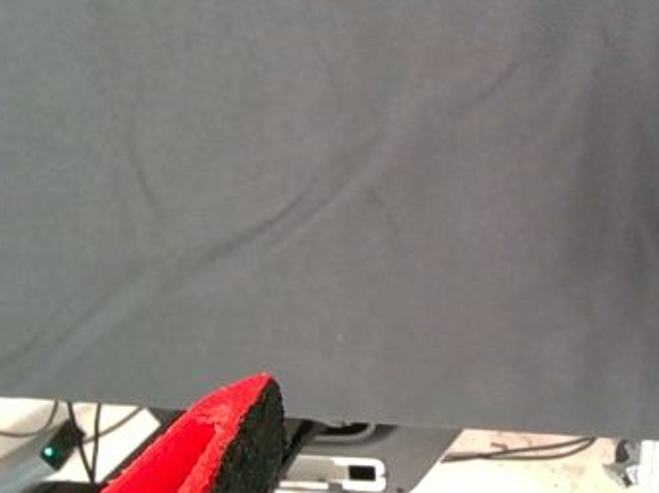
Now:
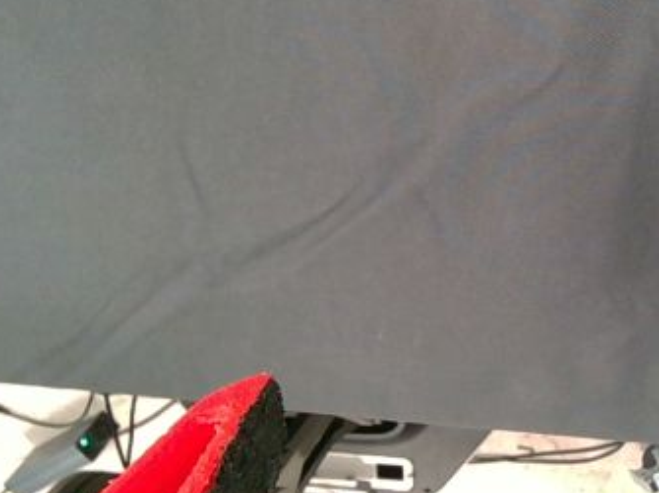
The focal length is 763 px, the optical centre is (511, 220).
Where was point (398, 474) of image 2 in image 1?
[370, 475]
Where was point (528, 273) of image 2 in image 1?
[485, 272]
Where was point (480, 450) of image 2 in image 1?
[453, 449]
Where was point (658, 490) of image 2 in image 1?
[631, 483]
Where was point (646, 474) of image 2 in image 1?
[618, 468]
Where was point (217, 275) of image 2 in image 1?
[171, 280]
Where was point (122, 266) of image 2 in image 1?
[74, 271]
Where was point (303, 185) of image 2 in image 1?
[257, 187]
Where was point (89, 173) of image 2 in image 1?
[36, 178]
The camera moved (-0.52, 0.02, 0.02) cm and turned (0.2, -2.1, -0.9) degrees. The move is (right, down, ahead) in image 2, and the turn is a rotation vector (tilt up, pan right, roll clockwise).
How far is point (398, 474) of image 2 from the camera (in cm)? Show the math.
Match in image 1: (370, 475)
Lens distortion: small
Without the rotation = (370, 475) rotated by (-0.2, 2.1, 0.9) degrees = (395, 474)
Parallax in x = 395 - 398 = -3 px, too small to triangulate
Depth ~ 110.1 cm
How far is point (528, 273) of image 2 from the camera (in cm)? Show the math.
Match in image 1: (485, 272)
Lens distortion: small
Without the rotation = (485, 272) rotated by (-0.2, 2.1, 0.9) degrees = (512, 274)
Parallax in x = 512 - 528 = -16 px
Pixels from centre = 512 - 511 = 1 px
Depth = (focal length * move right - pixels from centre * move ahead) / parallax = (763 * (-0.52) - 1 * 0.02) / (-16) = (-396.76 - 0.02) / (-16) = -396.78 / (-16) = 24.8 cm
